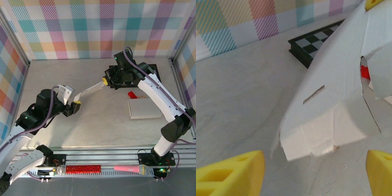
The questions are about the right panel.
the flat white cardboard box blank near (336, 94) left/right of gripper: Right
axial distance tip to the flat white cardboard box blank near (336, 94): 1.8 in
